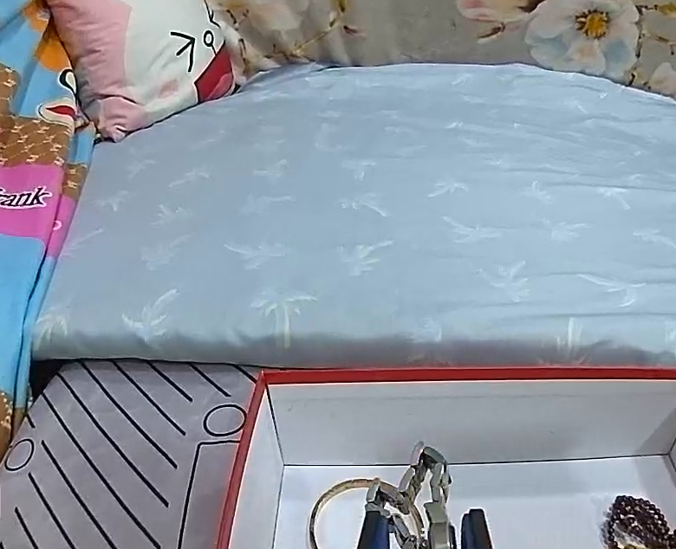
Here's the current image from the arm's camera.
Judge whether point (342, 274) lies more than 20 in away from the camera. True or false?
Answer:
false
Tell me the distance between point (53, 346) and point (289, 273). Reply in plain English.
Answer:
Just about 6.9 in.
Tell me how far into the scene point (30, 423) sits, measured from the camera. Reply in plain English.
Answer:
I'd estimate 12.1 in.
What's the z-distance of point (53, 346) from the camera? Reply in plain English.
Answer:
About 13.2 in from the camera.
How far from point (126, 54) is point (30, 423)? Reply in plain English.
Answer:
Close to 23.7 in.
Distance of point (279, 72) relative to point (342, 274)? Reply in plain English.
Answer:
roughly 29.5 in
